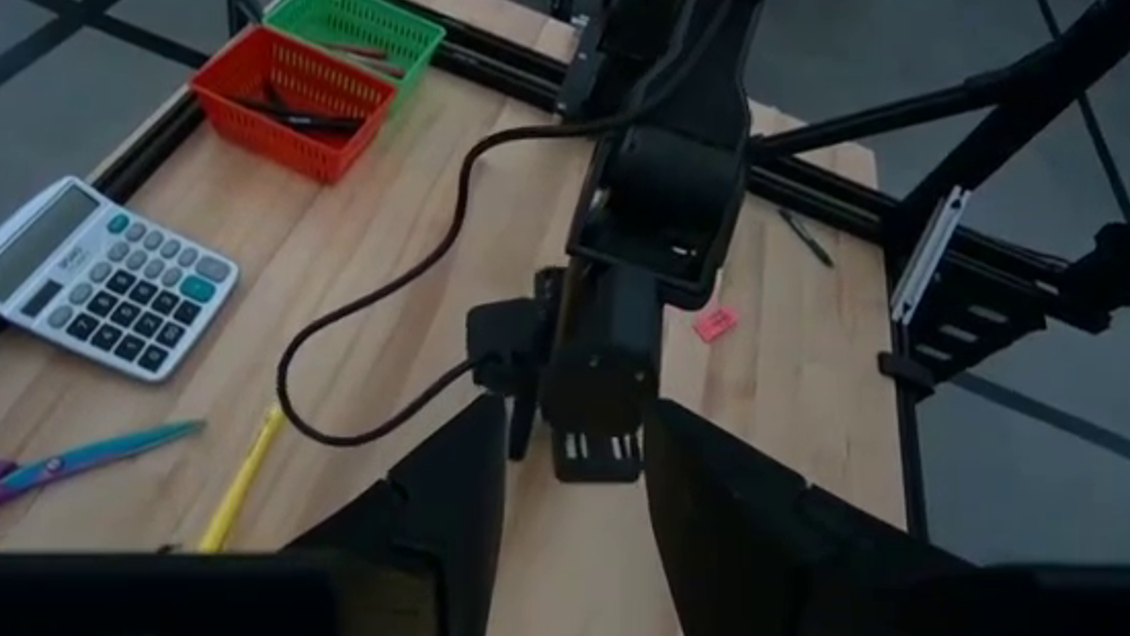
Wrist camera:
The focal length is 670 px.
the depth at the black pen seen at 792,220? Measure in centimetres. ~76.5 cm.
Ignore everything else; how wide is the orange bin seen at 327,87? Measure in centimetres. ~16.1 cm.
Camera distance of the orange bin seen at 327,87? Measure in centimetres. ~65.1 cm.
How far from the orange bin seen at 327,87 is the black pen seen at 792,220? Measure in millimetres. ~529 mm.
